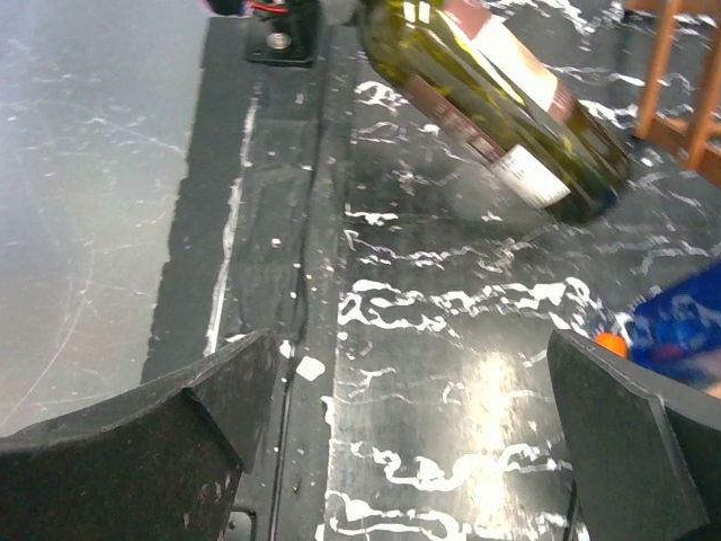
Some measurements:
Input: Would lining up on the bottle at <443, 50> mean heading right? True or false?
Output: true
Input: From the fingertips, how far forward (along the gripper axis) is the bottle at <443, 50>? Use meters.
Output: 0.203 meters
